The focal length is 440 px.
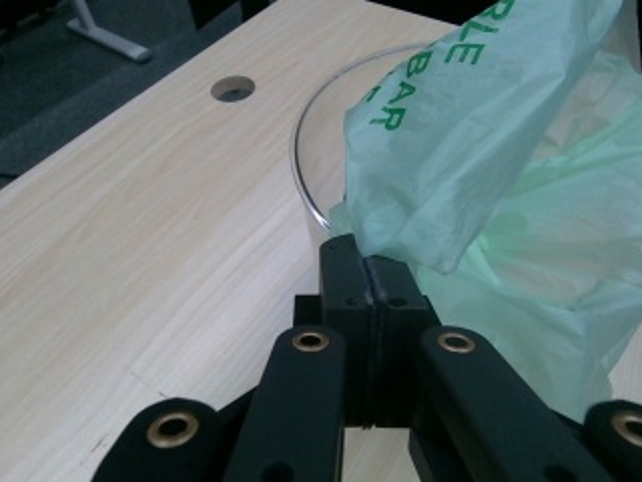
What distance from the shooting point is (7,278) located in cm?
34.5

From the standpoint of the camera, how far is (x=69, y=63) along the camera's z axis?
1801 mm

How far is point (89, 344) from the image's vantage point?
0.31m

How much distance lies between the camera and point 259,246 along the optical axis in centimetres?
35.5

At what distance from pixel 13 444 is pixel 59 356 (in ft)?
0.19

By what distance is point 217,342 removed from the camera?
0.31m

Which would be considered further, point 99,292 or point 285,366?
point 99,292

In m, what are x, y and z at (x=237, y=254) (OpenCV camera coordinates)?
(-0.067, 0.010, 0.351)

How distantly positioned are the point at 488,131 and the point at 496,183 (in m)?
0.02

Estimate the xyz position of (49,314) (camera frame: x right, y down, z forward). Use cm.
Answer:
(-20.5, 5.5, 32.4)

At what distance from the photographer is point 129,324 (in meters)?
0.32

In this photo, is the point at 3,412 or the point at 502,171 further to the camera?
the point at 3,412

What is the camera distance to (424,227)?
120 mm

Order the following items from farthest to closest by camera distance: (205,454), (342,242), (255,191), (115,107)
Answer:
1. (115,107)
2. (255,191)
3. (342,242)
4. (205,454)

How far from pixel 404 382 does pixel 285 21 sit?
580mm

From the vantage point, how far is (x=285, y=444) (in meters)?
0.05

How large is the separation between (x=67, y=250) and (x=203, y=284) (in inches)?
4.99

